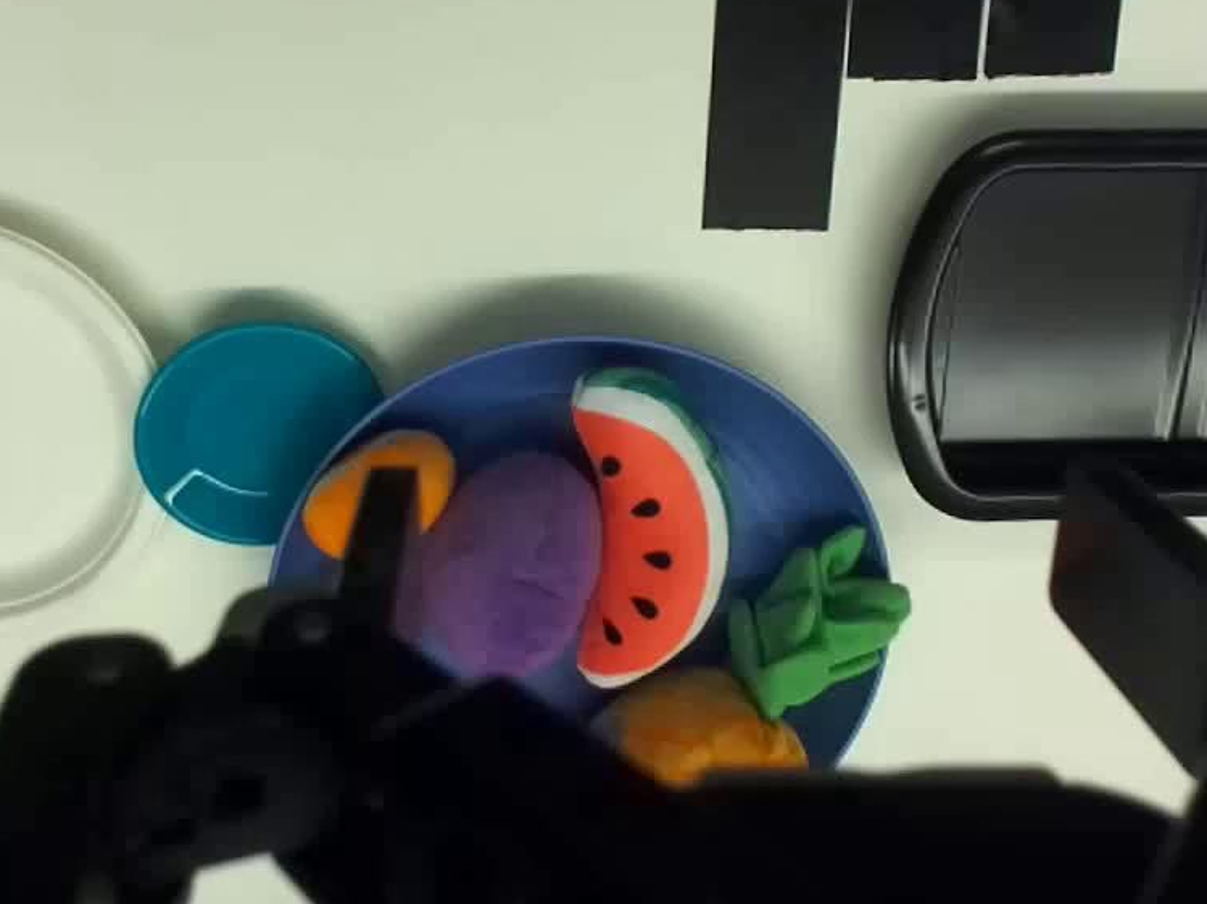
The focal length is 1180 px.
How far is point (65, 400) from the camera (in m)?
0.474
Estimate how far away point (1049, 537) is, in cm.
50.9
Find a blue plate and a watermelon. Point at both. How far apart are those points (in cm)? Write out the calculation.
Blue plate: pixel (266, 389), depth ~ 46.7 cm
Watermelon: pixel (638, 432), depth ~ 43.2 cm
Gap in the image plane ~ 14.4 cm
Depth gap = 46.7 - 43.2 = 3.5 cm
Distance = sqrt(gap in the image plane**2 + depth gap**2) = sqrt(14.4**2 + 3.5**2) = 14.8 cm
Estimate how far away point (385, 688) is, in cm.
10.4
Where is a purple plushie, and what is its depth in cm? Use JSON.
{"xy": [503, 566], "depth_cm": 43.1}
